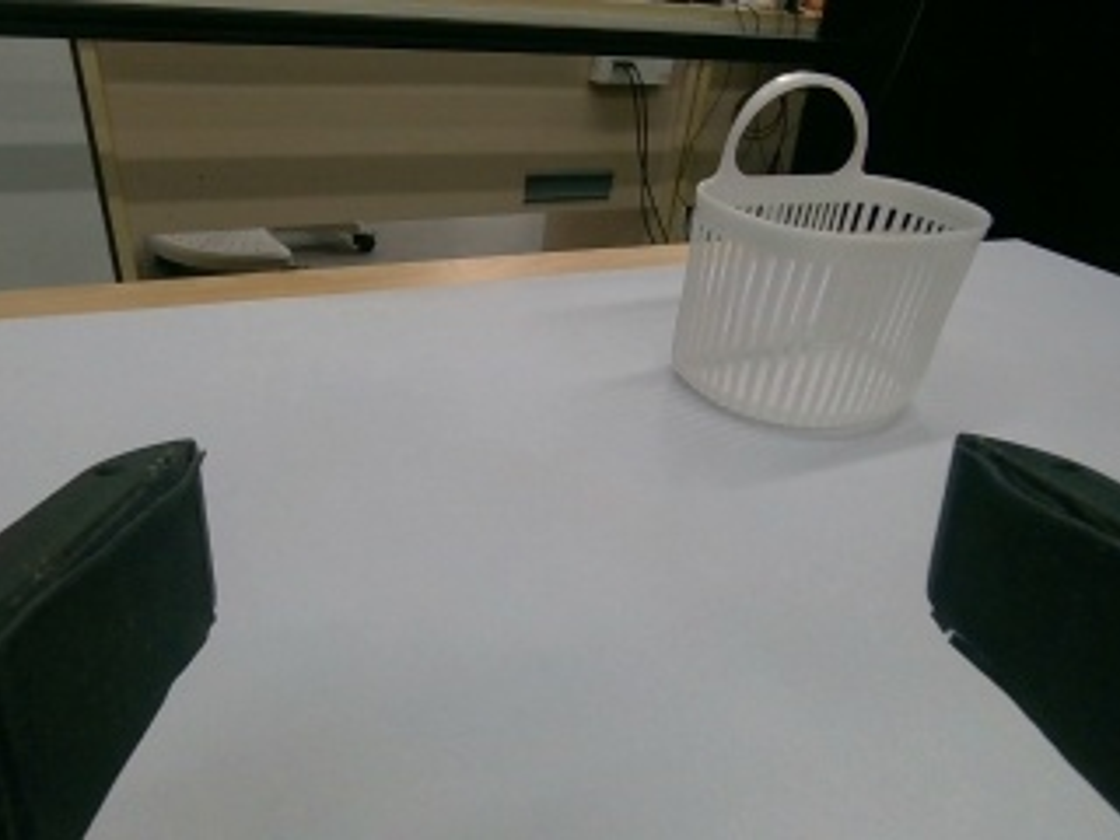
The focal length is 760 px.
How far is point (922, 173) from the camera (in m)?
1.46
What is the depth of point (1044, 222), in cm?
135.8
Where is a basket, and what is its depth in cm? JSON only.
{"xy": [831, 253], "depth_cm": 30.0}
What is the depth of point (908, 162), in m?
1.44
